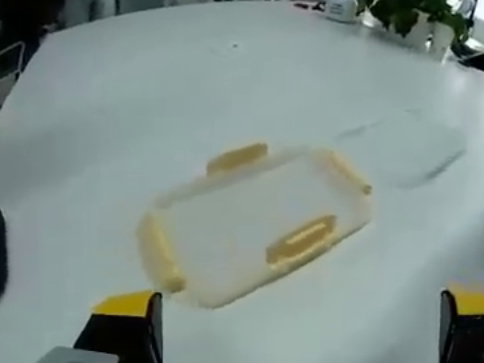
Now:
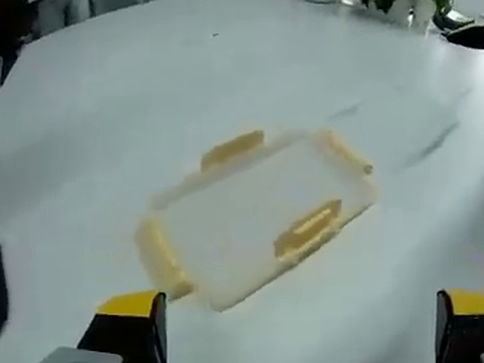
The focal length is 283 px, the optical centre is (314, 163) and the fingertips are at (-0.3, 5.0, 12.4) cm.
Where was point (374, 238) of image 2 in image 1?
[366, 255]
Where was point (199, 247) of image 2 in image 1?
[196, 247]
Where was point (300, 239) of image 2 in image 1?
[292, 250]
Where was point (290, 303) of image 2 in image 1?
[278, 309]
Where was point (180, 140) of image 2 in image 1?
[189, 144]
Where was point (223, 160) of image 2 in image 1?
[228, 168]
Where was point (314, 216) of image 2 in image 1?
[307, 229]
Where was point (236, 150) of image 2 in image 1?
[241, 159]
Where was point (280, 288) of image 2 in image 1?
[271, 294]
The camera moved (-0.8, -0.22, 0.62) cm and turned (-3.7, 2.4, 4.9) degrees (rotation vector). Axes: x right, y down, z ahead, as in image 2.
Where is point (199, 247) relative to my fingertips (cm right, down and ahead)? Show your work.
Same point in image 1: (196, 247)
Lens distortion: too large to triangulate
Estimated depth: about 18.5 cm
Right of the camera: about -8.3 cm
Down from the camera: about 6.0 cm
Offset = (right, down, depth) - fingertips = (-8.3, 6.0, 18.5) - (-0.3, 5.0, 12.4) = (-8.0, 1.0, 6.1) cm
Between the fingers? no
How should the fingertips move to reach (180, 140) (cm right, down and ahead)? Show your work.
Same point in image 1: (189, 144)
Lens distortion: too large to triangulate
Estimated depth: about 26.3 cm
Right of the camera: about -13.6 cm
Down from the camera: about -2.3 cm
Offset = (right, down, depth) - fingertips = (-13.6, -2.3, 26.3) - (-0.3, 5.0, 12.4) = (-13.3, -7.3, 13.9) cm
Between the fingers? no
